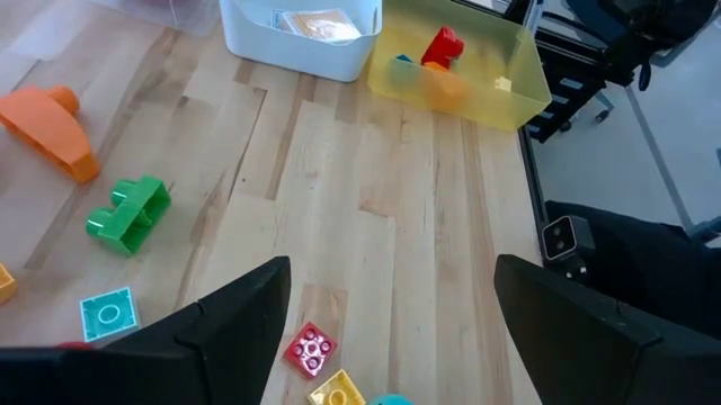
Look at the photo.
width (the red block at column 311, row 348):
31 mm
